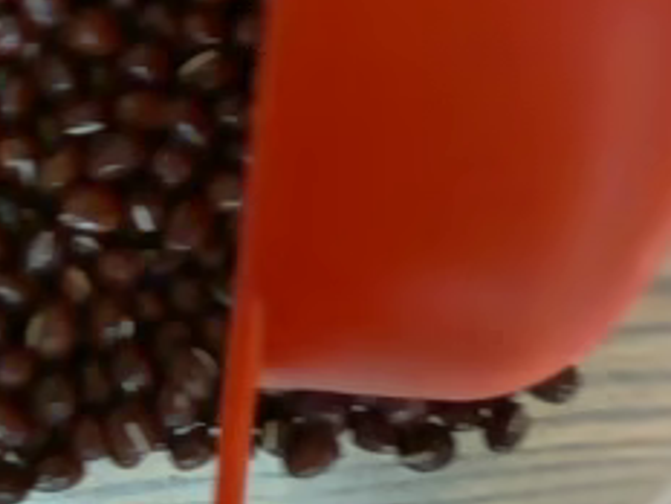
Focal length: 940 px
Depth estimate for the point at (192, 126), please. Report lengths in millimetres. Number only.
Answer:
113
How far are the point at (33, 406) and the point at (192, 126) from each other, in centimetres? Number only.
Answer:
4.0
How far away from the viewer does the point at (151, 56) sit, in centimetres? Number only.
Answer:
11.2
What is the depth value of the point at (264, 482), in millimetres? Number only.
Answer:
175
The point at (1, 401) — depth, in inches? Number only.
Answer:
4.4
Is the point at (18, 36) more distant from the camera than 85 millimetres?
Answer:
yes
